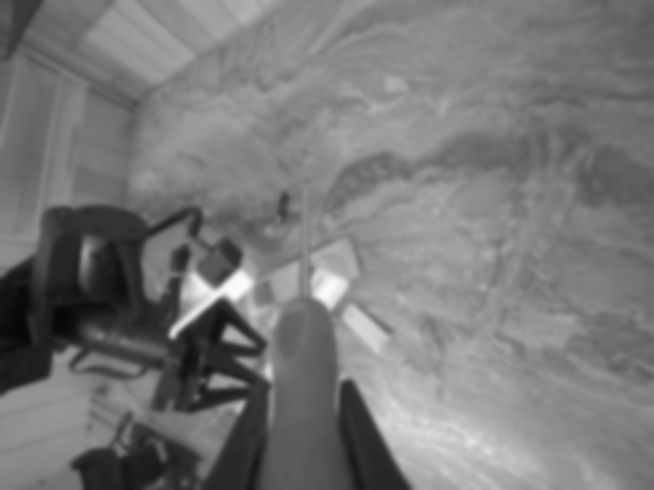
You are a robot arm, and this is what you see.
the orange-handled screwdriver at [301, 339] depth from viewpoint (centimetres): 9
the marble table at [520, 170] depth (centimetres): 28
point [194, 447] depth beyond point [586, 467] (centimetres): 20
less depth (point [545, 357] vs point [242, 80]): point [545, 357]
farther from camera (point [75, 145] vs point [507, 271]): point [75, 145]
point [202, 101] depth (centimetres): 55
